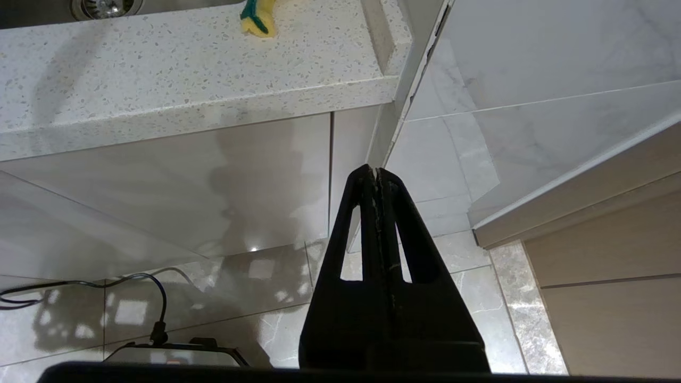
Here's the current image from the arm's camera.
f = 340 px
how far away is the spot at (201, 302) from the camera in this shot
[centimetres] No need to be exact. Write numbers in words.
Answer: ninety-four centimetres
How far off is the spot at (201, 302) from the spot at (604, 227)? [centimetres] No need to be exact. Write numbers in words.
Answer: ninety-eight centimetres
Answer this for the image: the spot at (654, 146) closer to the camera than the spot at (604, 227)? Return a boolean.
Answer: true
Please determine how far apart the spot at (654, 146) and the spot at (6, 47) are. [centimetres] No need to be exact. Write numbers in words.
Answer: seventy-seven centimetres
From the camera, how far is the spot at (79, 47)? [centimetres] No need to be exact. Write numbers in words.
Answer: twenty-nine centimetres
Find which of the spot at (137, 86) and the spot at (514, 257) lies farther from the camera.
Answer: the spot at (514, 257)
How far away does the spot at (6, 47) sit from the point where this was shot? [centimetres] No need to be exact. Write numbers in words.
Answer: twenty-nine centimetres
